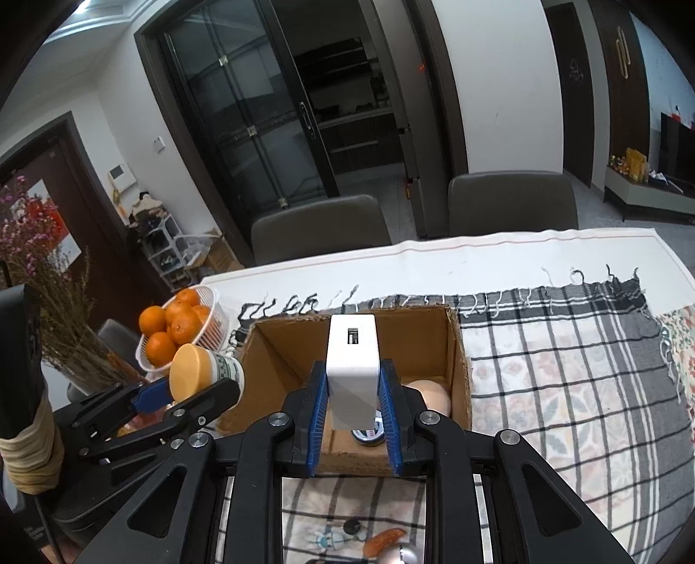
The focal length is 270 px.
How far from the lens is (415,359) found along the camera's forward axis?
32.0 centimetres

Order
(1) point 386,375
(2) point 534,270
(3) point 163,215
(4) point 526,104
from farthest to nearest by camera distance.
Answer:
1. (3) point 163,215
2. (4) point 526,104
3. (2) point 534,270
4. (1) point 386,375

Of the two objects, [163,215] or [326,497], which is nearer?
[326,497]

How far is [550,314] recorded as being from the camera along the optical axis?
0.355 m

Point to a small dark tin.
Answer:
[367, 434]

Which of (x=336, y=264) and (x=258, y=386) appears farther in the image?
(x=336, y=264)

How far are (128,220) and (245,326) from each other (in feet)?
5.364

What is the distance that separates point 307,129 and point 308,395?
1.453 metres

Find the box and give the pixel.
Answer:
(458,360)

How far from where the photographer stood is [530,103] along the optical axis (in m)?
0.808

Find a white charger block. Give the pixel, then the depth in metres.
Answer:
[352, 368], 0.104 metres

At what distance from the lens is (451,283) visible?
0.471 metres

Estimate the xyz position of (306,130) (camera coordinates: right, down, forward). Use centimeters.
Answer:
(-23.8, -88.7, 119.8)

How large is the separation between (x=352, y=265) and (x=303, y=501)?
1.543 feet

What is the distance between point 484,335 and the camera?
375 millimetres

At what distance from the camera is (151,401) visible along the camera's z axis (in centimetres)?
13.0

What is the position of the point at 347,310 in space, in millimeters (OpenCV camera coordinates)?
(-8, 22, 496)

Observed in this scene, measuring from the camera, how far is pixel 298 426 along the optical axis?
7.4 cm

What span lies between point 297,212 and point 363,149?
2.736 metres

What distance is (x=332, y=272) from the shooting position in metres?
0.594

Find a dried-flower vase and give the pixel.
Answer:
[56,320]
